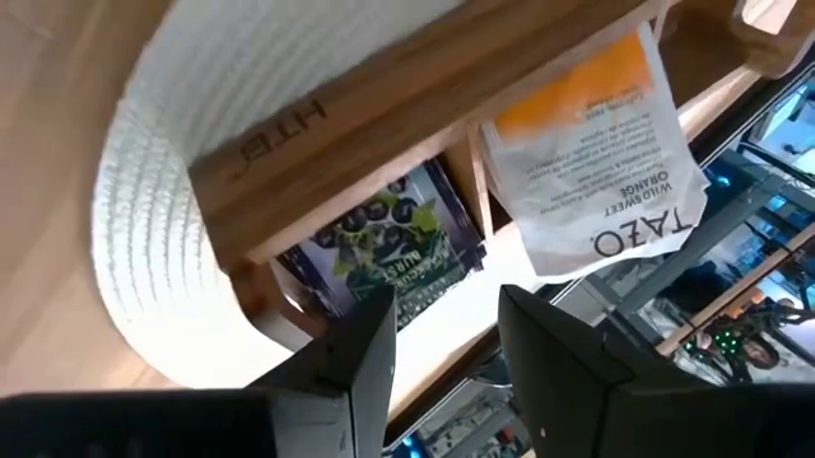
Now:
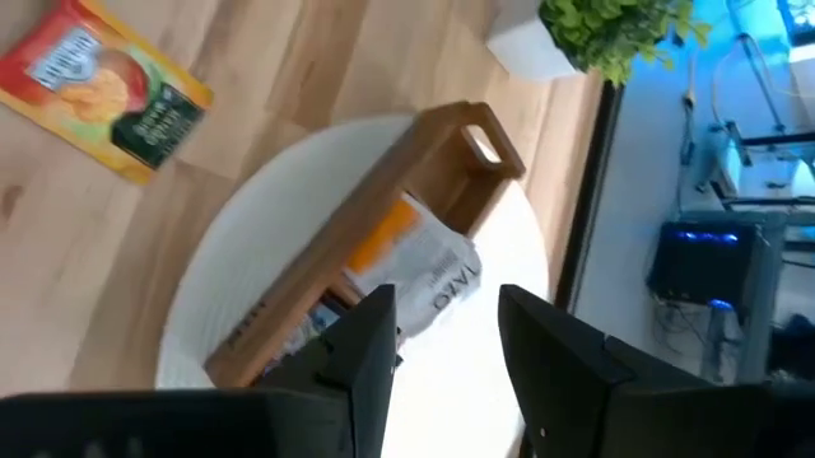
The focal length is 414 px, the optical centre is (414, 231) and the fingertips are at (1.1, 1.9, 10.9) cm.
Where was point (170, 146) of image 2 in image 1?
out of view
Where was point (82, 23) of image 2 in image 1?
out of view
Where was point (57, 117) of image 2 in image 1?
out of view
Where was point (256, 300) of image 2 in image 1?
[303, 92]
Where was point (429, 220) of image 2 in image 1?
[659, 96]
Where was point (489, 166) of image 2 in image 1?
[740, 29]
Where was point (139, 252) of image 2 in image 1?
out of view
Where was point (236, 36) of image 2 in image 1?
out of view
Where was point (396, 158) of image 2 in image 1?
out of view
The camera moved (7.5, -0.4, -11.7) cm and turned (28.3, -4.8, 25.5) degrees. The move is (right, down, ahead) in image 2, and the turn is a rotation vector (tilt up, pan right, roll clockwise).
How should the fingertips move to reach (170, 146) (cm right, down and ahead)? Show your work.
Match in image 1: out of view, so can't triangulate
Estimated depth ≈ 22.9 cm
Right of the camera ≈ -13.7 cm
Down from the camera ≈ -4.7 cm
Offset = (right, down, depth) − fingertips = (-13.7, -4.7, 22.9) − (1.1, 1.9, 10.9) = (-14.8, -6.6, 12.0) cm
Between the fingers? no
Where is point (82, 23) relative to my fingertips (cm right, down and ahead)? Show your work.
Match in image 1: out of view, so can't triangulate
Estimated depth ≈ 20.3 cm
Right of the camera ≈ -16.5 cm
Down from the camera ≈ -10.3 cm
Offset = (right, down, depth) − fingertips = (-16.5, -10.3, 20.3) − (1.1, 1.9, 10.9) = (-17.6, -12.2, 9.4) cm
Between the fingers? no
